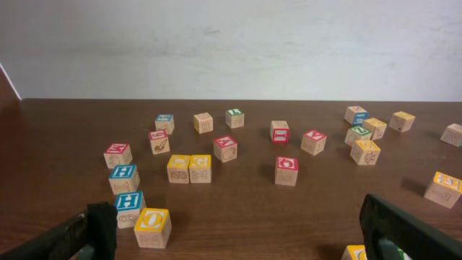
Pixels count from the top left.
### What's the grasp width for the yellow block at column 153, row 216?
2.9 centimeters

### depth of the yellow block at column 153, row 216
25.8 centimeters

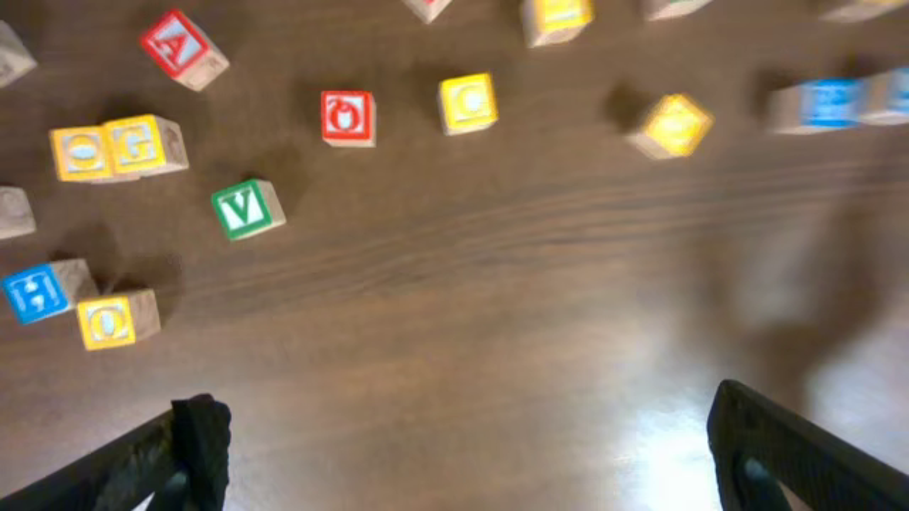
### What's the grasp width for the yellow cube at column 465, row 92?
3.6 centimeters

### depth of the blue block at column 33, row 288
28.7 centimeters

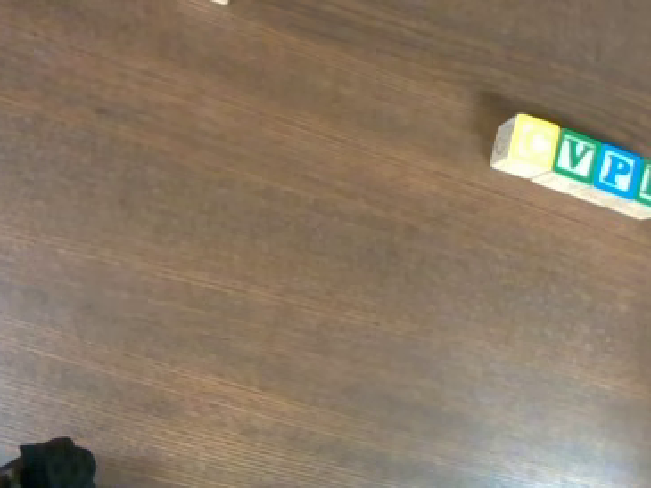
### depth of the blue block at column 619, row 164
37.2 centimeters

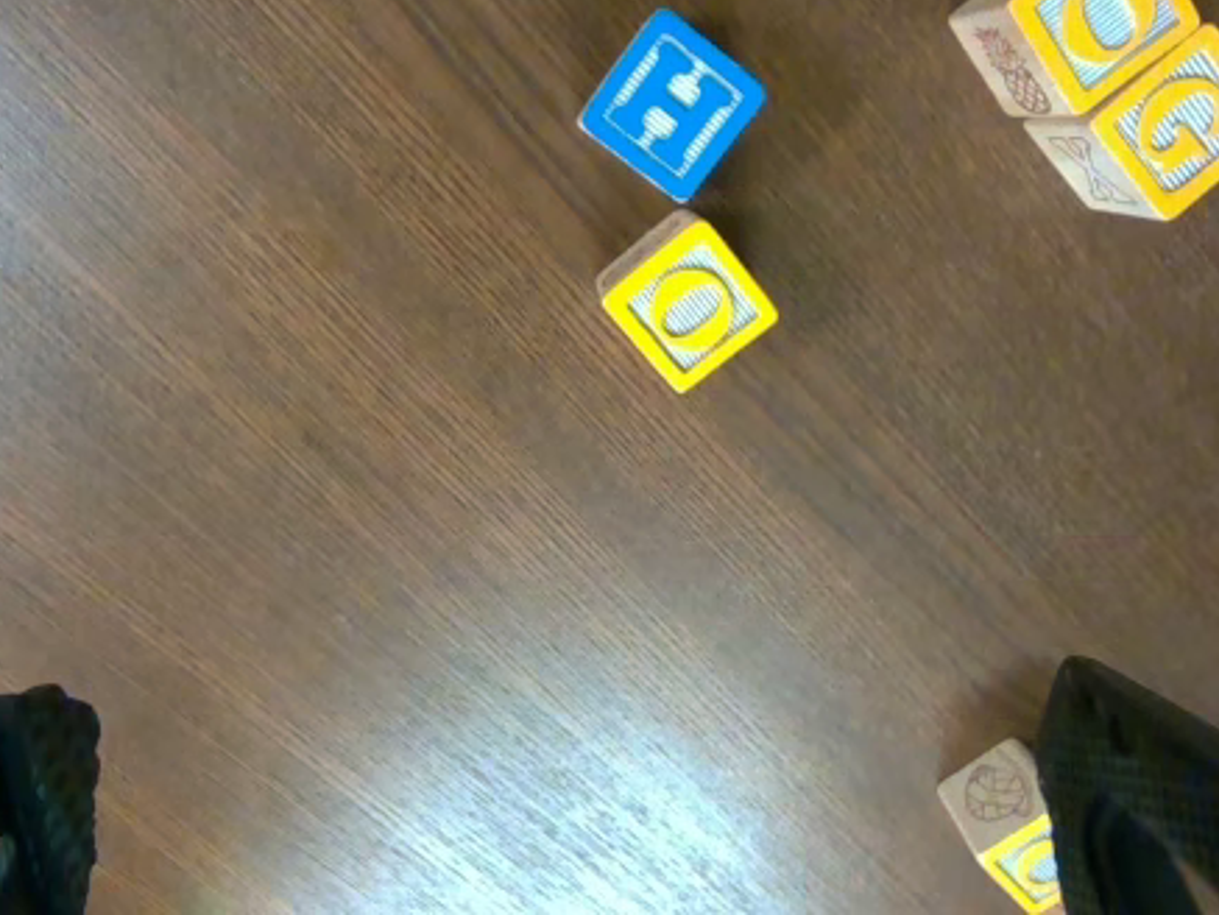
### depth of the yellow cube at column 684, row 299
20.9 centimeters

